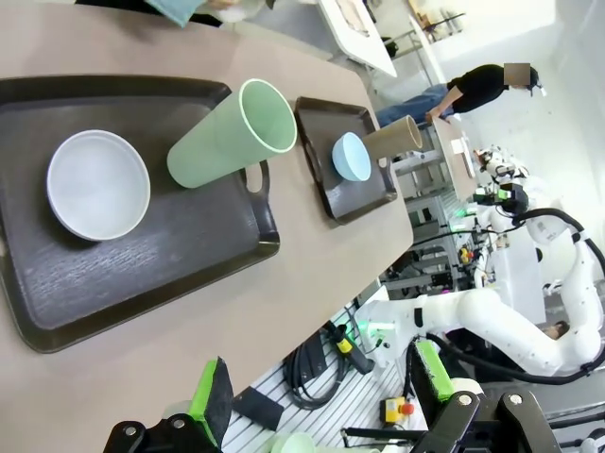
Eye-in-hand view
I need to know which of pixel (526, 108) and pixel (43, 239) is farther from the camera. Answer: Pixel (526, 108)
distance from camera to pixel (253, 426)? Answer: 64.4 centimetres
Pixel (559, 42) and pixel (424, 393): which of them is farther from the lens? Answer: Pixel (559, 42)
Give the range difference of pixel (297, 87) relative to pixel (39, 146). Answer: 55.9 centimetres
Tell me how far it is between pixel (424, 393) and pixel (253, 426). Answer: 65.7 centimetres
What is the direct line distance between pixel (39, 146) and pixel (297, 87)? Answer: 69.1 centimetres
